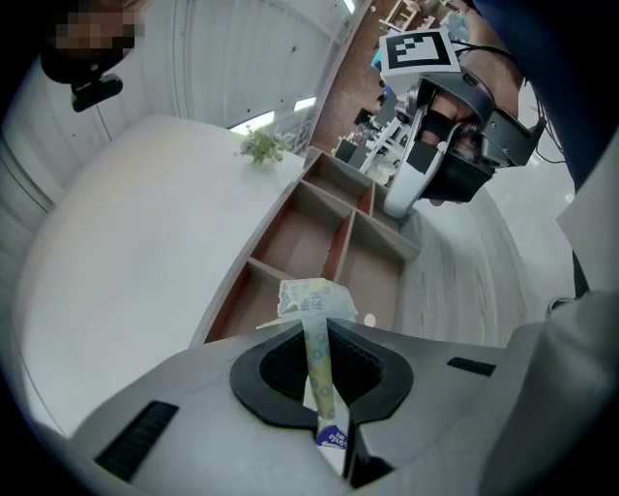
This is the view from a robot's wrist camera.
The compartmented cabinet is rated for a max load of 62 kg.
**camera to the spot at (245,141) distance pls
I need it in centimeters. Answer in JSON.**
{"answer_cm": 49.3}

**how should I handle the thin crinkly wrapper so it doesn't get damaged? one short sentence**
Grip it lightly and avoid pulling hard, since thin wrapping can tear.

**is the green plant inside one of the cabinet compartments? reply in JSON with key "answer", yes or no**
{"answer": "no"}

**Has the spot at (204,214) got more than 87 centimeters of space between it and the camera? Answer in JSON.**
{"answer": false}

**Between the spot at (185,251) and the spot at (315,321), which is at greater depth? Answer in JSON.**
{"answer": "spot at (185,251)"}

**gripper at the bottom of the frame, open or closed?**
Closed on an item

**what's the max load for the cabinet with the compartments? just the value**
62 kg

